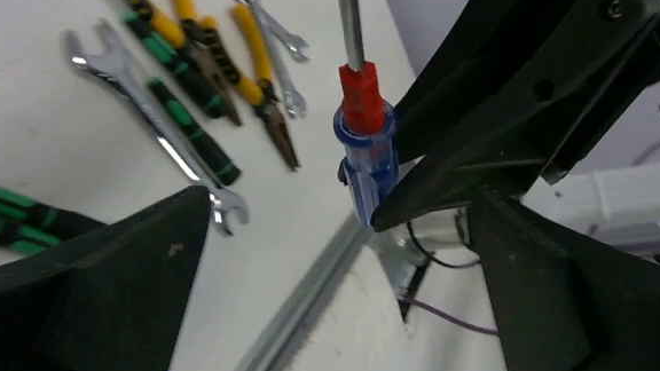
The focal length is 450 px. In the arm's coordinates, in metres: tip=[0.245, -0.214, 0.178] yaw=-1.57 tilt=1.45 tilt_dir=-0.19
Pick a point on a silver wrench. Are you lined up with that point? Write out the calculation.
Silver wrench: pixel (296, 103)
Going straight down, the gripper lands at: (57, 262)
Error right in the picture ≈ 0.179 m
Error up in the picture ≈ 0.194 m
Picture right, in the arm's axes = (cos(yaw), sin(yaw)) = (cos(-1.57), sin(-1.57)) = (0.001, -1.000)
Picture up, in the arm's axes = (-sin(yaw), cos(yaw)) = (1.000, 0.001)
Move = error right * picture right + error up * picture up = 0.179 * (0.001, -1.000) + 0.194 * (1.000, 0.001) = (0.194, -0.179) m
Target = tip + move = (0.245, -0.214) + (0.194, -0.179) = (0.439, -0.393) m
Length of the move = sqrt(0.194^2 + (-0.179)^2) = 0.264 m
Lined up (within 0.02 m)? 0.264 >= 0.02, so no
